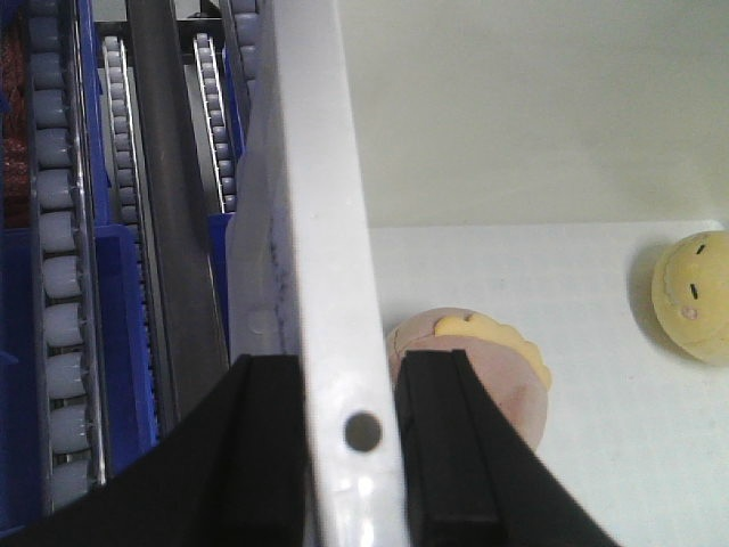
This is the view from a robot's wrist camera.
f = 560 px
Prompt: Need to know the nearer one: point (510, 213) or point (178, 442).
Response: Point (178, 442)

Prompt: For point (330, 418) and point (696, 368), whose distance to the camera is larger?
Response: Point (696, 368)

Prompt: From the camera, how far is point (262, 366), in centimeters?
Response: 9.9 cm

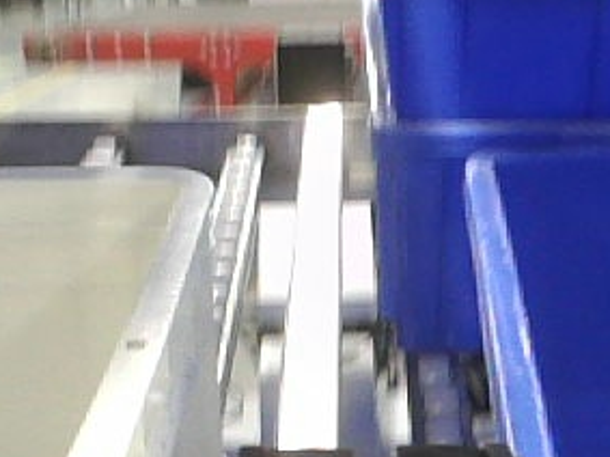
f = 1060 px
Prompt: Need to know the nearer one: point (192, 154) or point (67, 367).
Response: Point (67, 367)

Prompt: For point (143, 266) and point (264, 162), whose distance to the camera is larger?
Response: Point (264, 162)

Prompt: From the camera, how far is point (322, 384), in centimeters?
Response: 72.5 cm

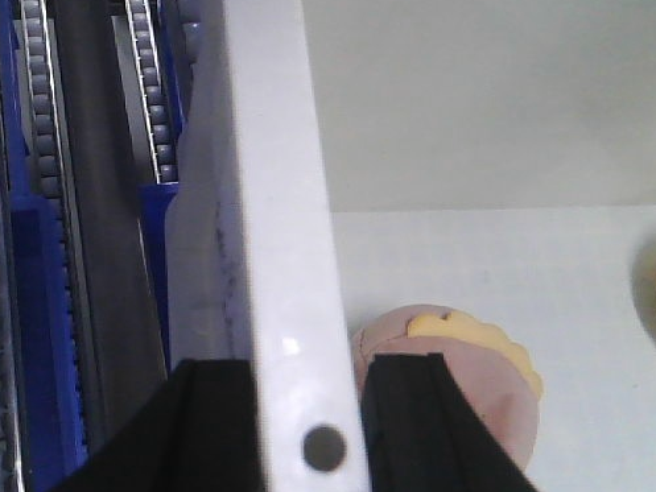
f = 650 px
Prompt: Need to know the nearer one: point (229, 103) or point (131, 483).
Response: Point (131, 483)

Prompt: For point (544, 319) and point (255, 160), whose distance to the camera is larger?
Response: Point (544, 319)

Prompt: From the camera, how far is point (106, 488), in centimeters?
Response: 7.6 cm

